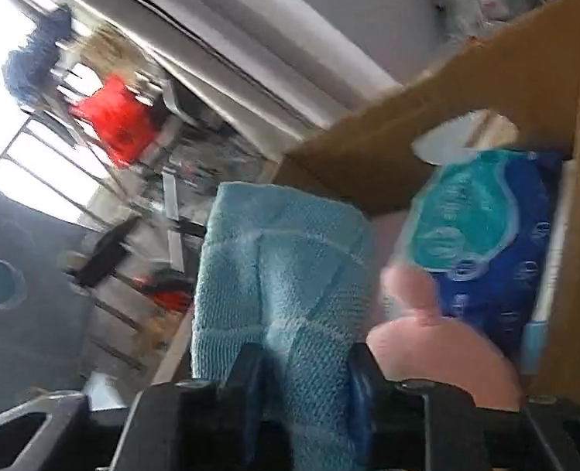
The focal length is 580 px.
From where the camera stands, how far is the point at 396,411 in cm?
9.4

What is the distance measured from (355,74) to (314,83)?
0.143m

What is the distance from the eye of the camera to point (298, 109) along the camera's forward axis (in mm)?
1897

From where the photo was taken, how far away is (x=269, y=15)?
173.3cm

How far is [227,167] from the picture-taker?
218.5 cm

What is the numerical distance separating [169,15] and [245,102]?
0.384m

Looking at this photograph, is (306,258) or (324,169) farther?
(324,169)

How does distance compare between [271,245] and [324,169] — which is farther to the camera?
[324,169]

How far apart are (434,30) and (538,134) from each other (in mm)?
1687

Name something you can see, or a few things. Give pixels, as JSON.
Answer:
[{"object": "wipes pack", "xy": [485, 231]}]

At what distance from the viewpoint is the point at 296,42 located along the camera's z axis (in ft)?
5.890

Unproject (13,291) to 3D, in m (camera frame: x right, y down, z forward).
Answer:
(-1.333, 0.273, 2.571)

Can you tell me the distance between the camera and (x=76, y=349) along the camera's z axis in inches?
105.57

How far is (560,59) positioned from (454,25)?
165.0cm

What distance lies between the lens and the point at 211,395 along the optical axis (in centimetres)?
9.8

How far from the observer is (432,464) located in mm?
71

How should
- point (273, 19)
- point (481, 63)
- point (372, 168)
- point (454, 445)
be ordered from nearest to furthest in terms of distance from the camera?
1. point (454, 445)
2. point (481, 63)
3. point (372, 168)
4. point (273, 19)

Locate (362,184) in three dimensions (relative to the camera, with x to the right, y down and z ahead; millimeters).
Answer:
(59, -42, 470)
